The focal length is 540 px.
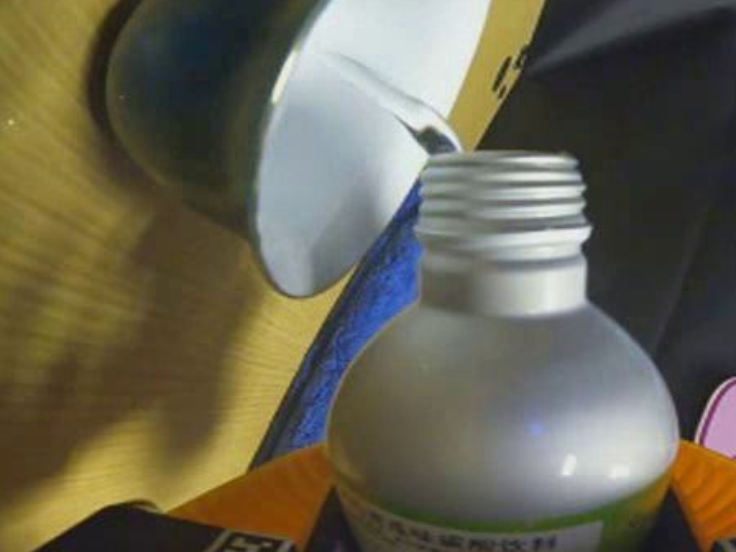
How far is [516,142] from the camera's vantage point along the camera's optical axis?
56.9 centimetres

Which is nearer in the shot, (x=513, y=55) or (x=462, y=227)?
(x=462, y=227)

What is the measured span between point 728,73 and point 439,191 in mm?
628

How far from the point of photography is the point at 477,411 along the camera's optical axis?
76mm

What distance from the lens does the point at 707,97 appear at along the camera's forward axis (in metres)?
0.486

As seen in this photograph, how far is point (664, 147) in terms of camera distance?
0.500 meters

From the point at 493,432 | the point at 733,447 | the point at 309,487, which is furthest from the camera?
the point at 733,447

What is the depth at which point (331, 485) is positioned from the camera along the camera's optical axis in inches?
4.34

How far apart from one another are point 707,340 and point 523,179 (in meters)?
0.492

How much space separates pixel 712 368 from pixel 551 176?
489 millimetres

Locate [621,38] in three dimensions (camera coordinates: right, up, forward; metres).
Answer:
(0.284, 0.319, 0.499)

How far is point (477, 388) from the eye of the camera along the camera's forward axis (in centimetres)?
7.8

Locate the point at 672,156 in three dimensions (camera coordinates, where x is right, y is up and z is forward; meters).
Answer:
(0.334, 0.151, 0.494)

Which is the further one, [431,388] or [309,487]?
[309,487]

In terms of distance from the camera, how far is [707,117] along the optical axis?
484 mm

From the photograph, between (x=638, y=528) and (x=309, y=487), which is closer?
(x=638, y=528)

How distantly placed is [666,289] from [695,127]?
22.5 centimetres

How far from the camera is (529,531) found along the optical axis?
0.073 meters

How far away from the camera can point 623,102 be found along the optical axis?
0.518m

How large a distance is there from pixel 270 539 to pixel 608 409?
6.5cm

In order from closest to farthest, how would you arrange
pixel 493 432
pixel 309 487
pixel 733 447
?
pixel 493 432
pixel 309 487
pixel 733 447

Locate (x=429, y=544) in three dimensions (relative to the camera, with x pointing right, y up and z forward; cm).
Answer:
(0.8, -5.4, 8.1)

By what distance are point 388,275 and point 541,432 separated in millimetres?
286
